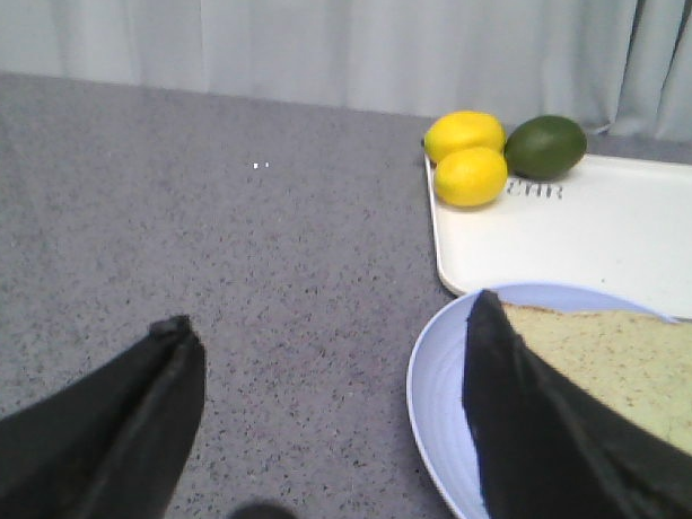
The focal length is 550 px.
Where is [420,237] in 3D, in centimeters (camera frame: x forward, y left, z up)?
(49.3, -6.7, 2.0)

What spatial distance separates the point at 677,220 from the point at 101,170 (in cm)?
56.9

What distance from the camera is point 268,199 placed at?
0.525 m

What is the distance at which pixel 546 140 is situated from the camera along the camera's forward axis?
554 millimetres

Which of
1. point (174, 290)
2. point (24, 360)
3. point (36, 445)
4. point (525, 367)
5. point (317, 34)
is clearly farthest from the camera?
point (317, 34)

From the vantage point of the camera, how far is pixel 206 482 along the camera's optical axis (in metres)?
0.300

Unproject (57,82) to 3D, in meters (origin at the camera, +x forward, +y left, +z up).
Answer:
(0.709, 0.372, 0.228)

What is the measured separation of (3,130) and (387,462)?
54.0cm

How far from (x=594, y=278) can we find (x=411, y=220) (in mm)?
162

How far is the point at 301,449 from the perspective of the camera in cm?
31.9

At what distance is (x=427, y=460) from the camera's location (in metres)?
0.282

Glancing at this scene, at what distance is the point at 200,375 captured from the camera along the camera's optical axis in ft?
0.354

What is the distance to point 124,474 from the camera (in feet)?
0.263

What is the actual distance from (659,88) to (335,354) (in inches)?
22.07

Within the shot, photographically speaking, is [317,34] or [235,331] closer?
[235,331]

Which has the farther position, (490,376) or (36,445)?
(490,376)

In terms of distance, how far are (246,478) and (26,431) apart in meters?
0.252

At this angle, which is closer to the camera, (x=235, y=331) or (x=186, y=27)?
(x=235, y=331)

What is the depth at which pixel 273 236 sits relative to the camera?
0.478 meters

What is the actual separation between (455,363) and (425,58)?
1.454 feet

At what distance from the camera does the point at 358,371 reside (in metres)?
0.366

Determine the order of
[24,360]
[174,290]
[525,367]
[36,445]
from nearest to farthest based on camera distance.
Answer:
[36,445], [525,367], [24,360], [174,290]

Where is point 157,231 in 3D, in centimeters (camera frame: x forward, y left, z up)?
(47.1, 16.0, 2.4)
